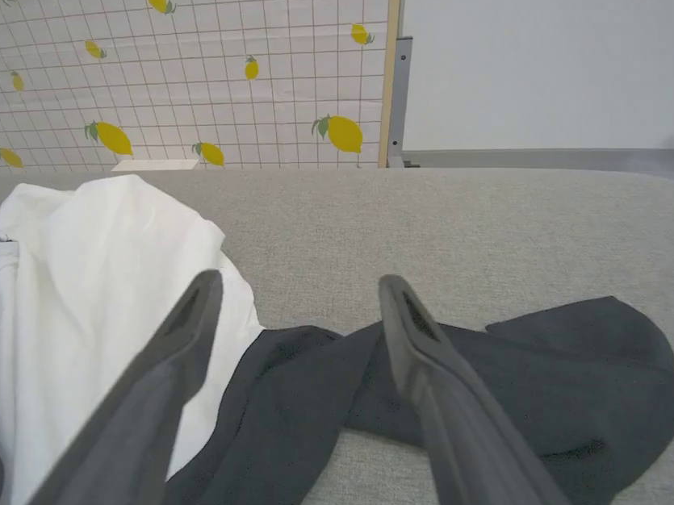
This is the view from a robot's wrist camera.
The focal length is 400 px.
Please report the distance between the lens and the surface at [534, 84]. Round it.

Depth: 102 cm.

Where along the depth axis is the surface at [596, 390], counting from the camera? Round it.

The depth is 22 cm.

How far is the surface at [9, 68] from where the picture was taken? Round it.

It's 84 cm away.

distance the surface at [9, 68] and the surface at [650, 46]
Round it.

149 cm or so.

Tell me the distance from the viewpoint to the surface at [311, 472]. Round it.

19 cm.

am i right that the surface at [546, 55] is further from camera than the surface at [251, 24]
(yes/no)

Yes.

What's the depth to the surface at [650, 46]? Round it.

Roughly 96 cm.

